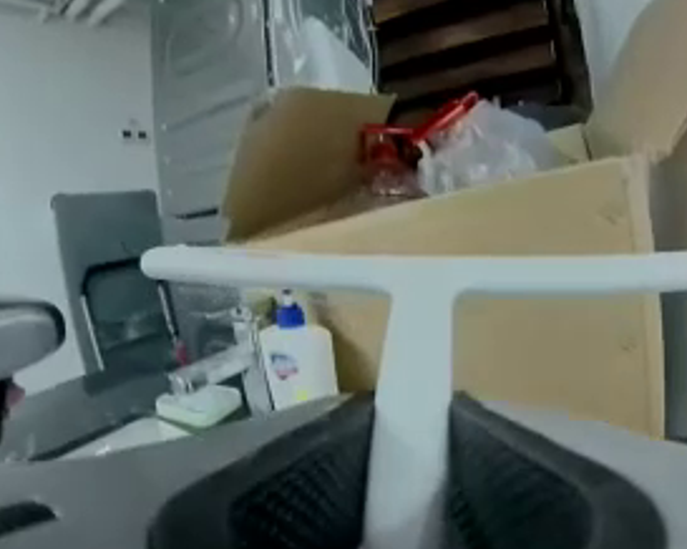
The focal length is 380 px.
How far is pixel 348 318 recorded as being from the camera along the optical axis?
44.4 cm

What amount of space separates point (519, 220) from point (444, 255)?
79mm

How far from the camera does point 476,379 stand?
37.8cm

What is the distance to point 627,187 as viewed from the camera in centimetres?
23.7

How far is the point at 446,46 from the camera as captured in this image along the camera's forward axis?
1.779 m

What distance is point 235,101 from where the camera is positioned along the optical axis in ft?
2.782

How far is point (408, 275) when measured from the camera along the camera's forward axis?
139 millimetres

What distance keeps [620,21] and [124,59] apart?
2898 millimetres

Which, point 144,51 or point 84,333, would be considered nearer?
point 84,333

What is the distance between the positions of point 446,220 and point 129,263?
93.10 inches

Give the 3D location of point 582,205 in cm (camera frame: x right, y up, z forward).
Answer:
(19.1, 5.1, 26.2)

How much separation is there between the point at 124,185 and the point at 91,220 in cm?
42.2

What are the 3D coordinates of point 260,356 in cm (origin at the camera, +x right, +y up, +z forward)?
(-10.7, -10.5, 49.4)

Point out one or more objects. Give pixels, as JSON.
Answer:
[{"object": "blade", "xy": [434, 273]}, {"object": "squeegee handle", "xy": [408, 444]}]

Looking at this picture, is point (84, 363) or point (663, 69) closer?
point (663, 69)

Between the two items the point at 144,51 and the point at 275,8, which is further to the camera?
the point at 144,51

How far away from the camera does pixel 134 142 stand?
2409 mm

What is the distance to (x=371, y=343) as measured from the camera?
1.440 feet
